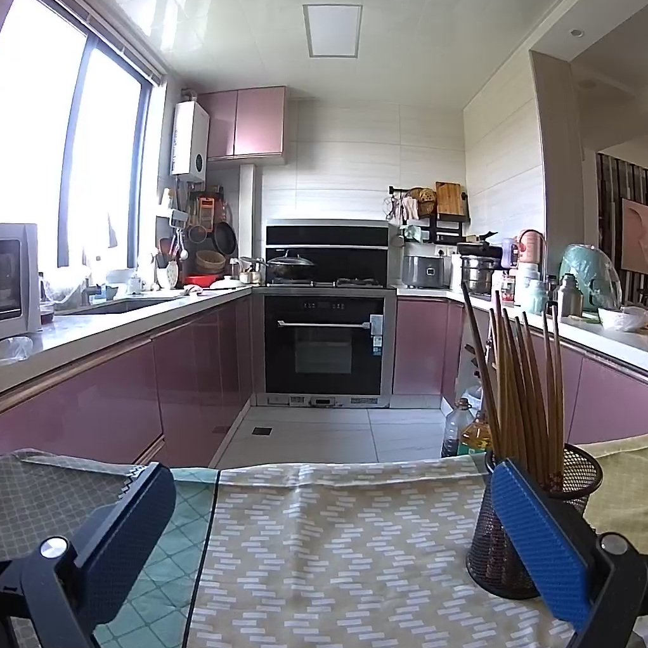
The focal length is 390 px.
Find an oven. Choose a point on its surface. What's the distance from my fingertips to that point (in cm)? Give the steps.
Where the fingertips would meet: at (331, 454), depth: about 13.1 cm
Oven: at (328, 340), depth: about 247.0 cm
Forward = object depth - fingertip depth = 247.0 - 13.1 = 233.9 cm
Right of the fingertips: about -2.6 cm
Down from the fingertips: about -10.7 cm
Straight-line distance = sqrt(forward^2 + right^2 + down^2) = sqrt(233.9^2 + (-2.6)^2 + (-10.7)^2) = 234.2 cm
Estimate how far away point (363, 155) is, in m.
2.725
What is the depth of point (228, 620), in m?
0.206
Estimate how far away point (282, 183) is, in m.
2.772
